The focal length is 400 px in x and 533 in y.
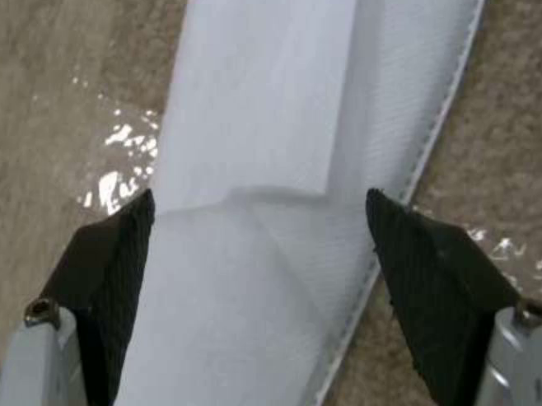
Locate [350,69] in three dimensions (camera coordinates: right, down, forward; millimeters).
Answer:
(27, -35, 146)

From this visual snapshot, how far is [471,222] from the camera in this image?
0.135 m

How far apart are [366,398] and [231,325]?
52 millimetres

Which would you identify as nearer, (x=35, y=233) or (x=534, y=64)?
(x=534, y=64)

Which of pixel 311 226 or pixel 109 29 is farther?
pixel 109 29

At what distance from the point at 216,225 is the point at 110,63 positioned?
8.3 centimetres

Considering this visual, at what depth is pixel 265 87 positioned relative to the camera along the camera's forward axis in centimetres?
15.5

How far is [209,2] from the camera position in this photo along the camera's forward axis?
166 mm

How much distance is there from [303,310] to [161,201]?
69 millimetres

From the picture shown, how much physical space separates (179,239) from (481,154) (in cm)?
11.0

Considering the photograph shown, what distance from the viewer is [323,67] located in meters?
0.148

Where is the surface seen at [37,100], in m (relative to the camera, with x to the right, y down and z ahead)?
(-0.124, -0.041, 0.202)

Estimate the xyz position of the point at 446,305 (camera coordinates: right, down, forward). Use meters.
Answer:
(0.038, 0.017, 0.092)

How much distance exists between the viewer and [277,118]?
0.152 metres

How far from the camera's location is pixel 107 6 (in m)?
0.191

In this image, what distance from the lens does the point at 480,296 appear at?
85 mm

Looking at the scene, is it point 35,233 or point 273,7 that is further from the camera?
point 35,233

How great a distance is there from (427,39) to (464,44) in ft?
0.037

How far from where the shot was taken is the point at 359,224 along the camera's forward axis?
0.145m

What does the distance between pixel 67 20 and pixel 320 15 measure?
0.442 ft

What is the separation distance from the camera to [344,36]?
5.75 inches
